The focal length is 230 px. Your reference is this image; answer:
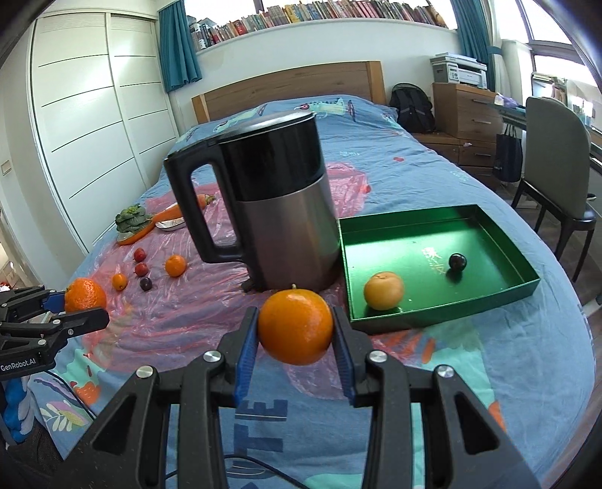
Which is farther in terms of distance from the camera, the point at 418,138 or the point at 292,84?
the point at 292,84

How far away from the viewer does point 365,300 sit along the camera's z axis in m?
0.295

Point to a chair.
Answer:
[556,177]

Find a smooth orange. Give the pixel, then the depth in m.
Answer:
(297, 326), 0.098 m

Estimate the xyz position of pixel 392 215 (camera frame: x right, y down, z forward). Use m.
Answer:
(0.180, -0.068, 0.393)

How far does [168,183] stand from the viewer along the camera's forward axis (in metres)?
1.036

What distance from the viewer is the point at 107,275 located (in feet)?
1.505

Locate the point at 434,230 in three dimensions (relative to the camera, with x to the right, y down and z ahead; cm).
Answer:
(26.0, -4.2, 36.9)

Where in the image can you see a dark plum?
[458,260]

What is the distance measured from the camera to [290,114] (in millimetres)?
233

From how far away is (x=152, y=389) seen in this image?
5.7cm

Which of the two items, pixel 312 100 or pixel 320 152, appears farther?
pixel 312 100

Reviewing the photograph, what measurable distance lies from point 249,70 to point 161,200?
144.4 cm

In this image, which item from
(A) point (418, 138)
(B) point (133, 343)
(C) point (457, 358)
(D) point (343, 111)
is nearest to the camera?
(C) point (457, 358)

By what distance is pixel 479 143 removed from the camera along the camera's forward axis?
3.822ft

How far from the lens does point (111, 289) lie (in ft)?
1.387

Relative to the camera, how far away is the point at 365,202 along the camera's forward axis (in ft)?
1.592

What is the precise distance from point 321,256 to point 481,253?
11.00 inches

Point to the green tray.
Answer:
[518, 290]

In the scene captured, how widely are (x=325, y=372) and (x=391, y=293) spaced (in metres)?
0.115

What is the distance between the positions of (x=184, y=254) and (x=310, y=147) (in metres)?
0.365
